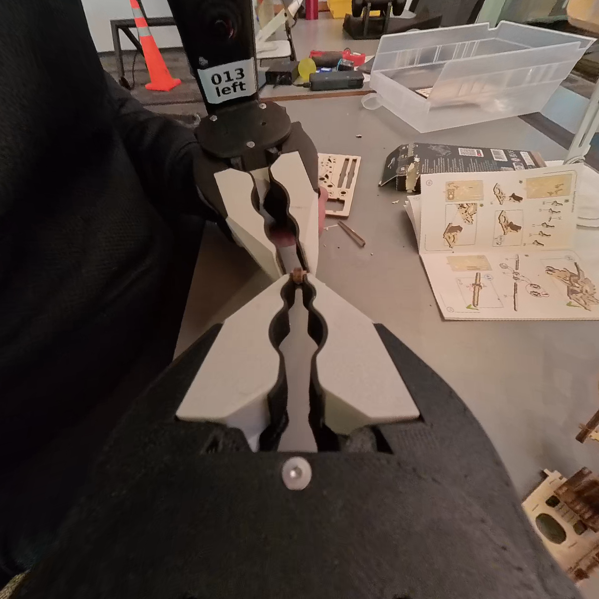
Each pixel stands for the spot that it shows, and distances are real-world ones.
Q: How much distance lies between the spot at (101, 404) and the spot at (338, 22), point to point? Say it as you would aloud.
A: one hundred sixty-four centimetres
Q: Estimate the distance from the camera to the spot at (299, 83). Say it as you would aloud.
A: sixty-four centimetres
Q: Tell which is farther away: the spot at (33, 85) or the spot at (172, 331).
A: the spot at (172, 331)
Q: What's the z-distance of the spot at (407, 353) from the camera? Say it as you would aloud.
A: eight centimetres
